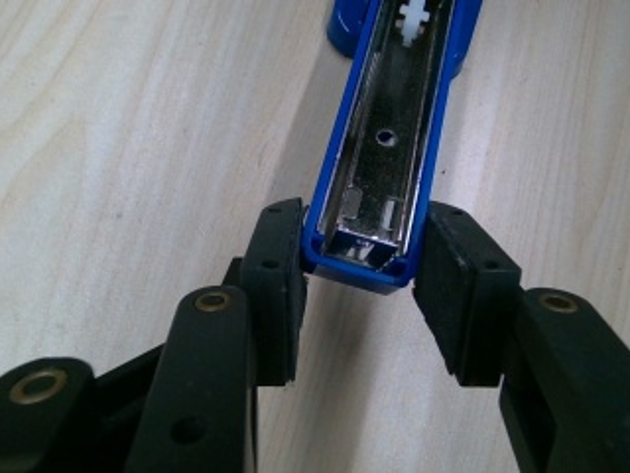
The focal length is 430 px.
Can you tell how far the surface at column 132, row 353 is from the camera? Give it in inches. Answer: Roughly 5.0 in from the viewpoint.
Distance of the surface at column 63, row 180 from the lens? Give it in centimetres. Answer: It's about 13.6 cm away.
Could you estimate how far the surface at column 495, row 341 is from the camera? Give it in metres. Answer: Estimated at 0.077 m.
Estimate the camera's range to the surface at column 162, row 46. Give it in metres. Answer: Roughly 0.147 m from the viewpoint.
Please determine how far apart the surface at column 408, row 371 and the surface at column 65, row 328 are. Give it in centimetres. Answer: About 10.2 cm.
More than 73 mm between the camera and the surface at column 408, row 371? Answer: Yes.
